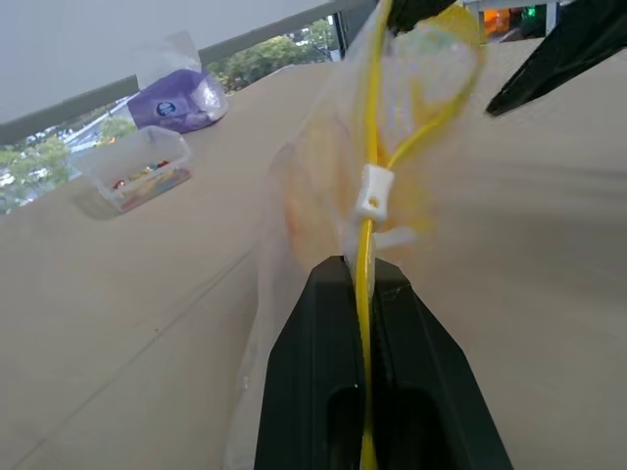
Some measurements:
(1) How far from the camera would you say the spot at pixel [591, 18] is?
Solution: approximately 4.0 inches
(2) How far into the scene is the purple tissue packet near [176, 97], counting from the camera?
Solution: approximately 18.9 inches
(3) Does the gap between the lens and the spot at pixel [174, 326] exceed 20 inches? True or false?
Solution: false
(4) Nearer to camera: the spot at pixel [198, 65], or the spot at pixel [605, 41]?
Solution: the spot at pixel [605, 41]
(5) how far behind the spot at pixel [135, 188], depth-wise, is the spot at pixel [31, 96]?
Solution: approximately 7.8 inches
(6) What's the camera's distance to the spot at pixel [69, 95]?
Solution: approximately 23.2 inches
(7) how far the spot at pixel [198, 65] from the spot at pixel [31, 96]
Solution: approximately 10.5 inches
